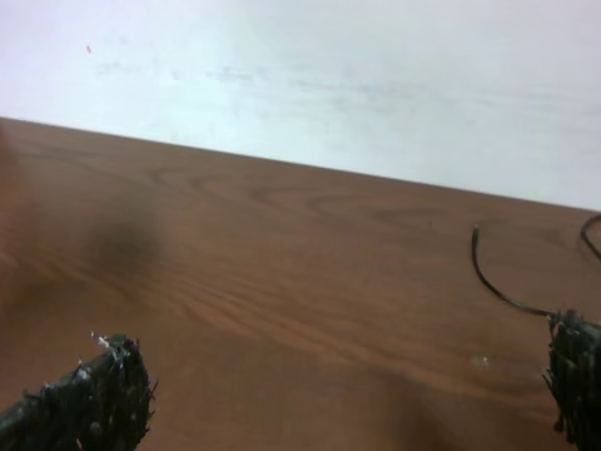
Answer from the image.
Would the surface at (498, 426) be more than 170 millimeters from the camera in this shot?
yes
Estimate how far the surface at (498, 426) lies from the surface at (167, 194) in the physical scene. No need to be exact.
around 540 millimeters
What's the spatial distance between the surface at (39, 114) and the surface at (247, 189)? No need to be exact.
around 562 millimeters
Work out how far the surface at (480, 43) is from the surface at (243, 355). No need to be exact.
around 464 millimeters
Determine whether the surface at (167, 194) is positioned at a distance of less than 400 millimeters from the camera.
no
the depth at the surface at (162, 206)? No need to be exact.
around 629 millimeters
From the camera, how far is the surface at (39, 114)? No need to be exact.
around 904 millimeters
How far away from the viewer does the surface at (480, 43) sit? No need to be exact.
around 492 millimeters
